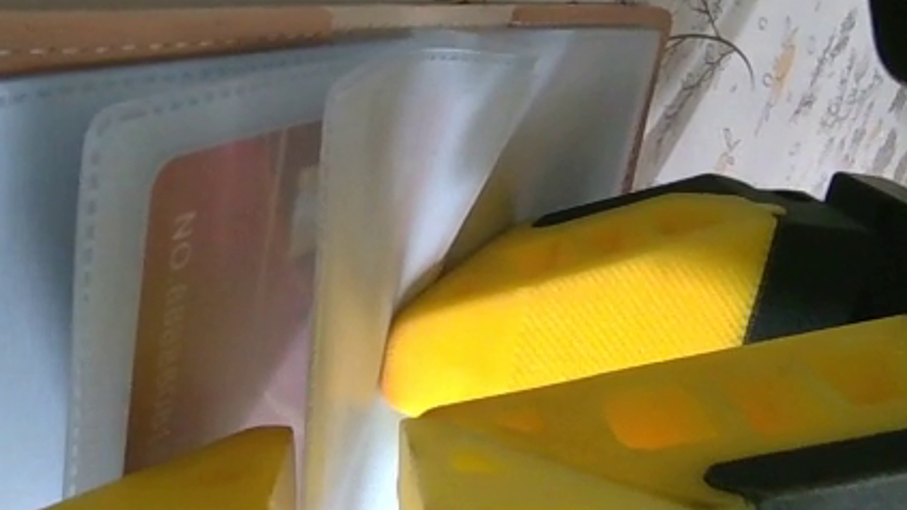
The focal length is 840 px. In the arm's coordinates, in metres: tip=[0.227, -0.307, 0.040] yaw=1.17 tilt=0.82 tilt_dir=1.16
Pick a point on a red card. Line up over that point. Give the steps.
Red card: at (230, 286)
Spot straight below the gripper: (236, 385)
Gap right in the image ≈ 0.000 m
Gap up in the image ≈ 0.015 m
Image right, in the arm's axes = (cos(yaw), sin(yaw)) = (cos(1.17), sin(1.17)) = (0.390, 0.921)
Image up, in the arm's axes = (-sin(yaw), cos(yaw)) = (-0.921, 0.390)
Move = gap right × image right + gap up × image up = 0.000 × (0.390, 0.921) + 0.015 × (-0.921, 0.390) = (-0.014, 0.006) m
Goal = tip + move = (0.227, -0.307) + (-0.014, 0.006) = (0.213, -0.301) m
Distance to move = √((-0.014)² + 0.006²) = 0.015 m
Lined up before moving (within 0.02 m)? 0.015 < 0.02, so yes
